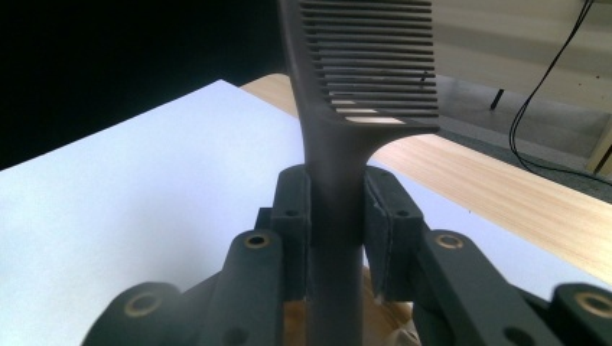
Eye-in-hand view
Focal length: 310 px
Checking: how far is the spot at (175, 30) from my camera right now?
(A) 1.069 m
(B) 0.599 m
B
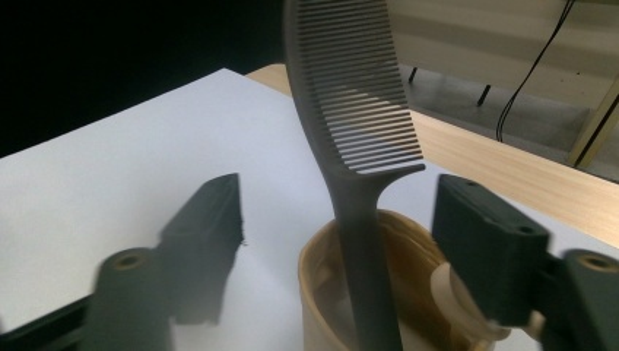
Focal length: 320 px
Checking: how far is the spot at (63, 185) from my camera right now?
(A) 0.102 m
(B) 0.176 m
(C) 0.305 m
C
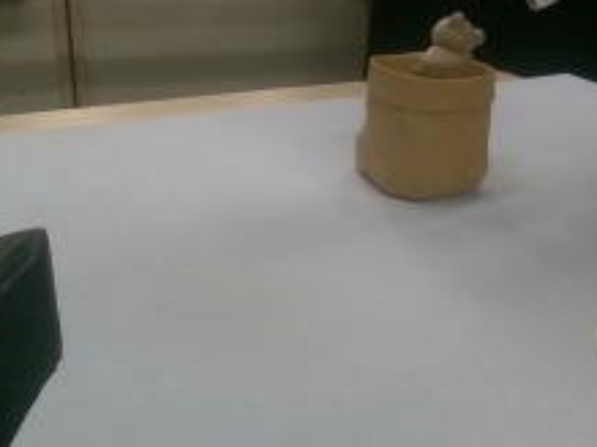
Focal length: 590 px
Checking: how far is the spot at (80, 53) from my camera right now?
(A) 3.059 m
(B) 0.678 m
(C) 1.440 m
C
